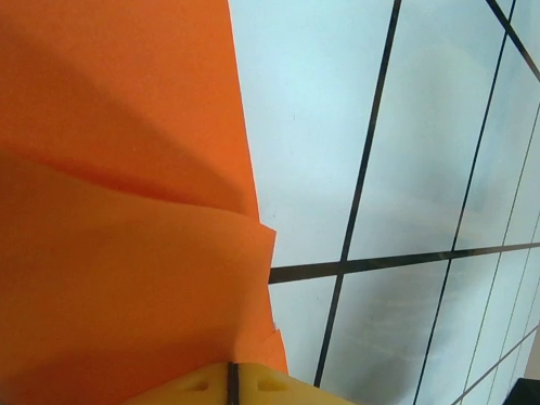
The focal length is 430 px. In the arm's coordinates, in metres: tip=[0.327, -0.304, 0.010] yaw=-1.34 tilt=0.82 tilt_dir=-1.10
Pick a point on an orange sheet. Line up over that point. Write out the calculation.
Orange sheet: at (73, 266)
Where the gripper would land: (224, 377)
Gap right in the picture ≈ -0.033 m
Gap up in the picture ≈ 0.036 m
Picture right, in the arm's axes = (cos(yaw), sin(yaw)) = (cos(-1.34), sin(-1.34)) = (0.229, -0.973)
Picture up, in the arm's axes = (-sin(yaw), cos(yaw)) = (0.973, 0.229)
Move = gap right × picture right + gap up × picture up = -0.033 × (0.229, -0.973) + 0.036 × (0.973, 0.229) = (0.027, 0.040) m
Goal = tip + move = (0.327, -0.304) + (0.027, 0.040) = (0.354, -0.264) m
Length of the move = √(0.027² + 0.040²) = 0.048 m
Lined up already (within 0.02 m)? 0.048 ≥ 0.02, so no
